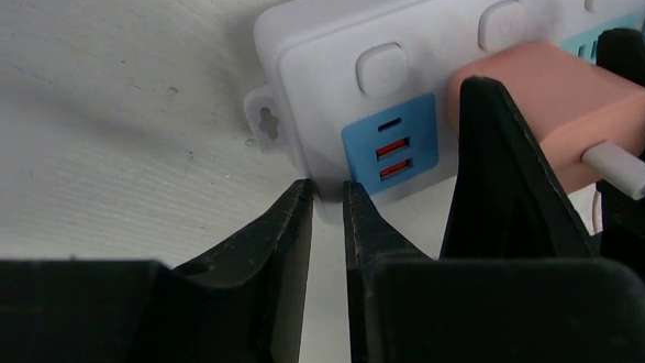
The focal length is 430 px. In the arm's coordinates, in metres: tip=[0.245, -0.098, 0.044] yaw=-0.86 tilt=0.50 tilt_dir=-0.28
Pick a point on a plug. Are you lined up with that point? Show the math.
Plug: at (577, 106)
Where the gripper would land: (326, 189)
Offset right in the picture ≈ 0.060 m
Offset up in the picture ≈ 0.039 m
Picture right, in the arm's axes = (cos(yaw), sin(yaw)) = (cos(-0.86), sin(-0.86)) = (0.652, -0.758)
Picture up, in the arm's axes = (-sin(yaw), cos(yaw)) = (0.758, 0.652)
Move = offset right × picture right + offset up × picture up = 0.060 × (0.652, -0.758) + 0.039 × (0.758, 0.652) = (0.069, -0.020) m
New position = tip + move = (0.245, -0.098) + (0.069, -0.020) = (0.314, -0.118) m
Length of the move = √(0.069² + (-0.020)²) = 0.072 m
Lined up (within 0.02 m)? 0.072 ≥ 0.02, so no
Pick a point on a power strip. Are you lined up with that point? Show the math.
Power strip: at (359, 56)
Where the gripper would land: (326, 189)
Offset right in the picture ≈ 0.011 m
Offset up in the picture ≈ 0.047 m
Picture right, in the arm's axes = (cos(yaw), sin(yaw)) = (cos(-0.86), sin(-0.86)) = (0.652, -0.758)
Picture up, in the arm's axes = (-sin(yaw), cos(yaw)) = (0.758, 0.652)
Move = offset right × picture right + offset up × picture up = 0.011 × (0.652, -0.758) + 0.047 × (0.758, 0.652) = (0.043, 0.022) m
New position = tip + move = (0.245, -0.098) + (0.043, 0.022) = (0.288, -0.076) m
Length of the move = √(0.043² + 0.022²) = 0.048 m
Lined up (within 0.02 m)? 0.048 ≥ 0.02, so no
